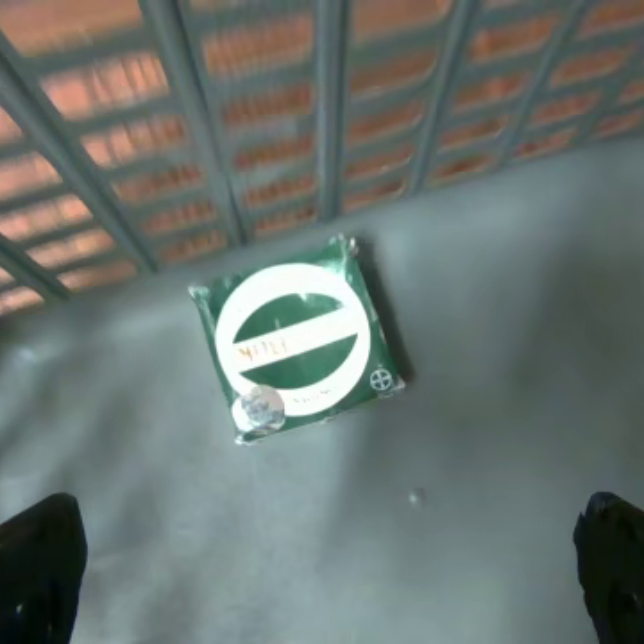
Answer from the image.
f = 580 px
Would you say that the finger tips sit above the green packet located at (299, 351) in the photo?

No.

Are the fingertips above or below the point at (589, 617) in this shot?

In the shot, the fingertips are above the point at (589, 617).

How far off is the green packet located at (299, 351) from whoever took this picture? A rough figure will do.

21 cm, roughly.

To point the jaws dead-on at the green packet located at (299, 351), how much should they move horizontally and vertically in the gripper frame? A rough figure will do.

The in-plane displacement from the gripper axis to the green packet located at (299, 351) amounts to 1 cm left and 3 cm down.

